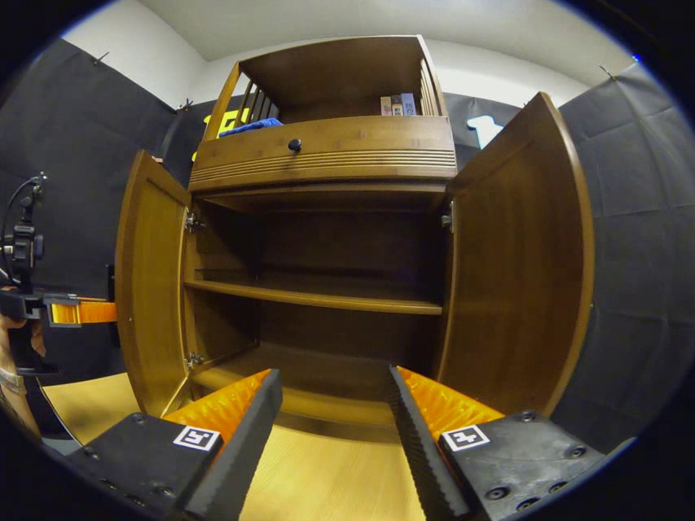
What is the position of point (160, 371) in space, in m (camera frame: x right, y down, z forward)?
(-0.350, 0.245, 0.360)

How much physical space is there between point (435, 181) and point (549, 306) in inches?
12.80

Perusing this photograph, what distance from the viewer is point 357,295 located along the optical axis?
20.01 inches

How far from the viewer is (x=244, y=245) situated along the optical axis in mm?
746

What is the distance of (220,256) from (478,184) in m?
0.62

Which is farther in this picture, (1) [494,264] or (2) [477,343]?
(2) [477,343]

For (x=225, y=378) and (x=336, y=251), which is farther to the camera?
(x=336, y=251)

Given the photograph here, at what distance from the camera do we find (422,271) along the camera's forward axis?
77.2 cm

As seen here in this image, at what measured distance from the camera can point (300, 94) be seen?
0.80 m

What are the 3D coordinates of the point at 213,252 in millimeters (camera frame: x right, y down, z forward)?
(-343, -21, 608)

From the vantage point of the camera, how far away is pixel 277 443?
18.07 inches

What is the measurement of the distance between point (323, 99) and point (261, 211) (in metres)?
0.59

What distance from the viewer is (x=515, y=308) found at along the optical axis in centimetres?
19.5

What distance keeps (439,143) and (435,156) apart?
34mm

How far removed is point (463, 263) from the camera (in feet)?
1.12

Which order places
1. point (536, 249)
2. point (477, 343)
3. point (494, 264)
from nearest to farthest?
point (536, 249) → point (494, 264) → point (477, 343)

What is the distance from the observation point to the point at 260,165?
47.1 centimetres

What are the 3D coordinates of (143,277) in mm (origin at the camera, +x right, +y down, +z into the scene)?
(-344, 35, 344)

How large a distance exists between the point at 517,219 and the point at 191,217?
59.5cm

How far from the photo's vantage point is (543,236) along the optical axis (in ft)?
0.51

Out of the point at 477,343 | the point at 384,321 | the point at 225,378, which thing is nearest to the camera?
the point at 477,343

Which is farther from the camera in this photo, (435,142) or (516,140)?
(435,142)

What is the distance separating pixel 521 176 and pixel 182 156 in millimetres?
1302
